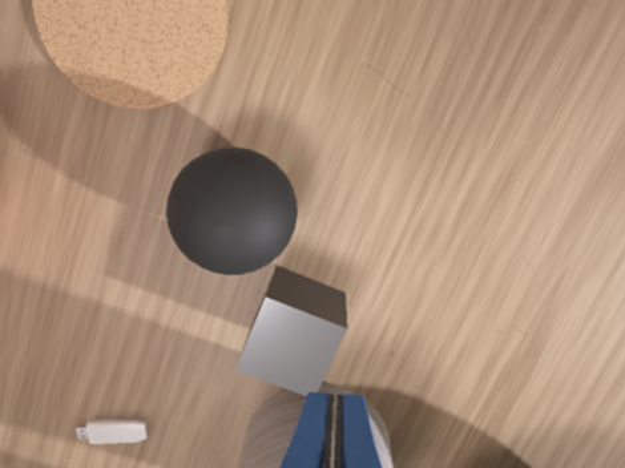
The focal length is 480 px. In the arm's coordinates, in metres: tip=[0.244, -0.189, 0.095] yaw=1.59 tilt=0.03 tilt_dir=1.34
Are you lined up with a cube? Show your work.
Cube: at (294, 333)
Going straight down, the gripper lands at: (334, 254)
Gap right in the picture ~ -0.017 m
Gap up in the picture ~ -0.025 m
Picture right, in the arm's axes = (cos(yaw), sin(yaw)) = (cos(1.59), sin(1.59)) = (-0.019, 1.000)
Picture up, in the arm's axes = (-sin(yaw), cos(yaw)) = (-1.000, -0.019)
Move = gap right * picture right + gap up * picture up = -0.017 * (-0.019, 1.000) + (-0.025) * (-1.000, -0.019) = (0.025, -0.017) m
New position = tip + move = (0.244, -0.189) + (0.025, -0.017) = (0.269, -0.206) m
Distance to move = sqrt(0.025**2 + (-0.017)**2) = 0.030 m
Lined up (within 0.02 m)? 0.030 >= 0.02, so no
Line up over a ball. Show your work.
Ball: at (232, 210)
Going straight down, the gripper lands at: (334, 254)
Gap right in the picture ~ -0.041 m
Gap up in the picture ~ 0.036 m
Picture right, in the arm's axes = (cos(yaw), sin(yaw)) = (cos(1.59), sin(1.59)) = (-0.019, 1.000)
Picture up, in the arm's axes = (-sin(yaw), cos(yaw)) = (-1.000, -0.019)
Move = gap right * picture right + gap up * picture up = -0.041 * (-0.019, 1.000) + 0.036 * (-1.000, -0.019) = (-0.035, -0.042) m
New position = tip + move = (0.244, -0.189) + (-0.035, -0.042) = (0.209, -0.231) m
Distance to move = sqrt((-0.035)**2 + (-0.042)**2) = 0.055 m
Lined up already (within 0.02 m)? 0.055 >= 0.02, so no
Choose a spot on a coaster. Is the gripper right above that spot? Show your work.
Coaster: at (132, 24)
Going straight down, the gripper lands at: (334, 254)
Gap right in the picture ~ -0.097 m
Gap up in the picture ~ 0.107 m
Picture right, in the arm's axes = (cos(yaw), sin(yaw)) = (cos(1.59), sin(1.59)) = (-0.019, 1.000)
Picture up, in the arm's axes = (-sin(yaw), cos(yaw)) = (-1.000, -0.019)
Move = gap right * picture right + gap up * picture up = -0.097 * (-0.019, 1.000) + 0.107 * (-1.000, -0.019) = (-0.105, -0.099) m
New position = tip + move = (0.244, -0.189) + (-0.105, -0.099) = (0.139, -0.288) m
Distance to move = sqrt((-0.105)**2 + (-0.099)**2) = 0.144 m
Lined up (within 0.02 m)? 0.144 >= 0.02, so no
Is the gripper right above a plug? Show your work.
Plug: at (113, 431)
Going straight down, the gripper lands at: (334, 254)
Gap right in the picture ~ -0.120 m
Gap up in the picture ~ -0.109 m
Picture right, in the arm's axes = (cos(yaw), sin(yaw)) = (cos(1.59), sin(1.59)) = (-0.019, 1.000)
Picture up, in the arm's axes = (-sin(yaw), cos(yaw)) = (-1.000, -0.019)
Move = gap right * picture right + gap up * picture up = -0.120 * (-0.019, 1.000) + (-0.109) * (-1.000, -0.019) = (0.111, -0.118) m
New position = tip + move = (0.244, -0.189) + (0.111, -0.118) = (0.355, -0.307) m
Distance to move = sqrt(0.111**2 + (-0.118)**2) = 0.162 m
Lined up (within 0.02 m)? 0.162 >= 0.02, so no
